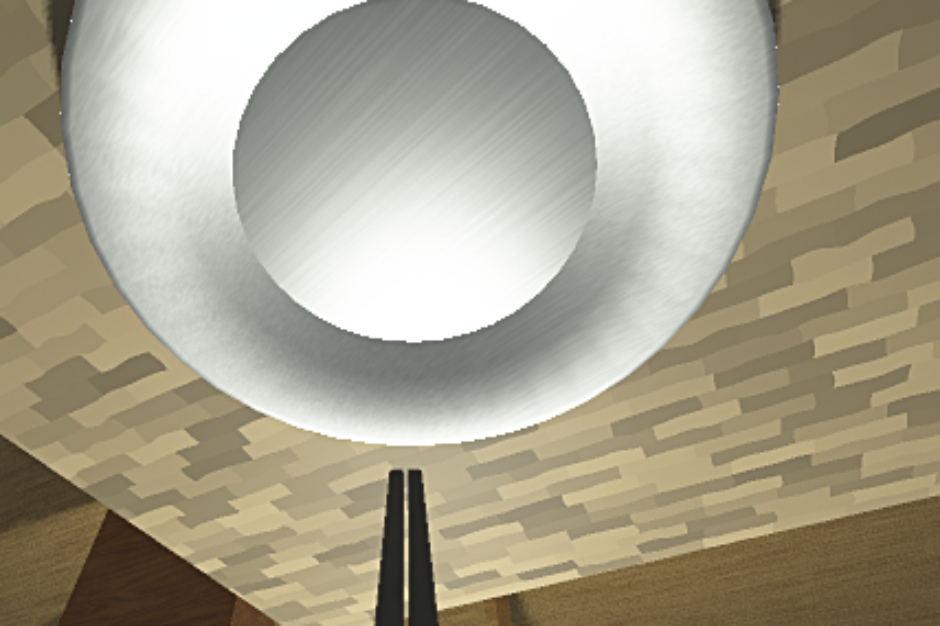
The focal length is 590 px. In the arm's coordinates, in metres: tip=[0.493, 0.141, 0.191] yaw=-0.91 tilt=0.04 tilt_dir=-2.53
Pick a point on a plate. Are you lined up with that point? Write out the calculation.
Plate: at (418, 183)
Spot straight below the gripper: (404, 197)
Gap right in the image ~ 0.006 m
Gap up in the image ~ 0.006 m
Image right, in the arm's axes = (cos(yaw), sin(yaw)) = (cos(-0.91), sin(-0.91)) = (0.614, -0.790)
Image up, in the arm's axes = (-sin(yaw), cos(yaw)) = (0.790, 0.614)
Move = gap right * image right + gap up * image up = 0.006 * (0.614, -0.790) + 0.006 * (0.790, 0.614) = (0.008, -0.001) m
New position = tip + move = (0.493, 0.141) + (0.008, -0.001) = (0.501, 0.140) m
Length of the move = sqrt(0.008**2 + (-0.001)**2) = 0.008 m
Lined up (within 0.02 m)? 0.008 < 0.02, so yes
